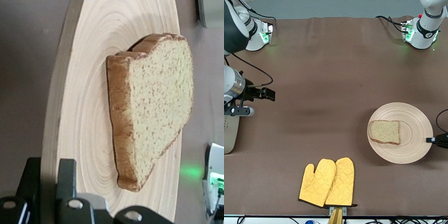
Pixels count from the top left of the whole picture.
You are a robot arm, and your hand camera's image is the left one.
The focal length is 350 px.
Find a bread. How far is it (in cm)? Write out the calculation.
Position in the image: (150, 106)
Edge pixels: (146, 36), (157, 164)
Apparent span = √((157 − 146)² + (164 − 36)²) = 128 px
Real span ≈ 11.2 cm
Depth = focal length × real span ÷ apparent span = 350 × 11.2 ÷ 128 = 30.6 cm
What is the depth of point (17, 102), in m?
0.341
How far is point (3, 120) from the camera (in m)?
0.324
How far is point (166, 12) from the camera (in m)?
0.335
